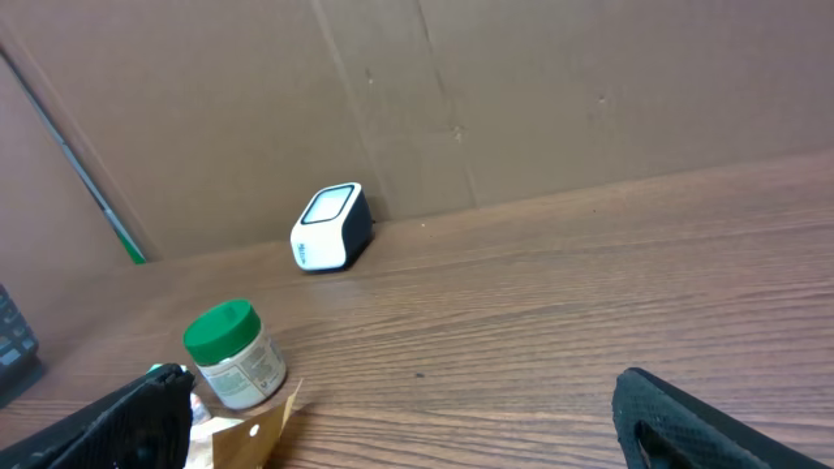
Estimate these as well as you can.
**Do you need to move left to be aligned with the jar at (230, 345)? (yes/no)**
yes

**Tool tip moves 0.1 meters along its heading. Still short of the jar at (230, 345) afterwards? (yes/no)**
yes

